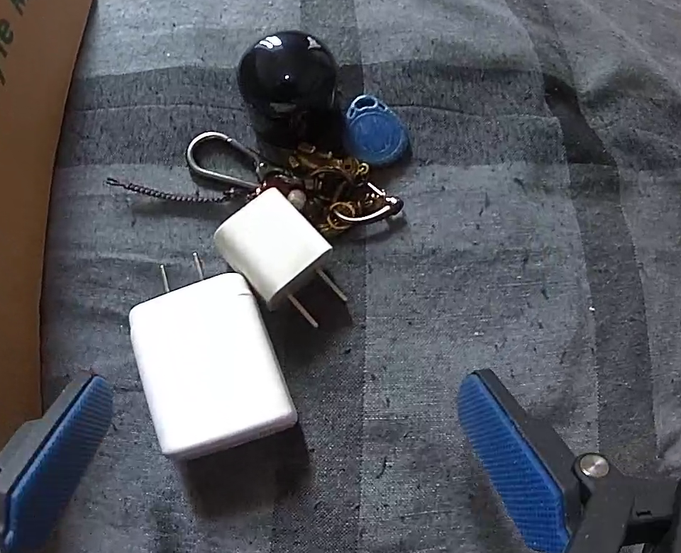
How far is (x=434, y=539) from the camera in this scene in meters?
0.124

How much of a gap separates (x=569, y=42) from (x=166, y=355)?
243 mm

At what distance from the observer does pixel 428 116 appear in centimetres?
17.2

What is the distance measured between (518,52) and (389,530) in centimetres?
21.2

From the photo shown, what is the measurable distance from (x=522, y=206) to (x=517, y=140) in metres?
0.031

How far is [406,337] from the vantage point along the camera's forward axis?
14.5cm

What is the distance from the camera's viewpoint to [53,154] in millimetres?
156

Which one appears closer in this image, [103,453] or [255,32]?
[103,453]

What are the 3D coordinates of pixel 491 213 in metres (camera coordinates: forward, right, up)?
(0.158, 0.058, 0.023)

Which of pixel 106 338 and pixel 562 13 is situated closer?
pixel 106 338

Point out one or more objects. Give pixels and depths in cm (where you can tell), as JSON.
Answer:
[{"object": "carabiner", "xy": [250, 183]}, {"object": "blue fob", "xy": [374, 130], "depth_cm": 16.7}, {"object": "large white charger", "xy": [211, 360], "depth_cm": 12.1}, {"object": "small white plug", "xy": [271, 247], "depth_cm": 13.5}]

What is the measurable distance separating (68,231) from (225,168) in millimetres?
70

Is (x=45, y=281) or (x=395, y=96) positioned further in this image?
(x=395, y=96)

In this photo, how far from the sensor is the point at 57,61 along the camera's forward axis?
154mm

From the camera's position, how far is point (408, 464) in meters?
0.131

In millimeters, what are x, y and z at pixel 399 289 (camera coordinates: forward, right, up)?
(150, 20, -5)

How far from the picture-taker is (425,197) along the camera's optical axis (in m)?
0.161

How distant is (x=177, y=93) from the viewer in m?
0.171
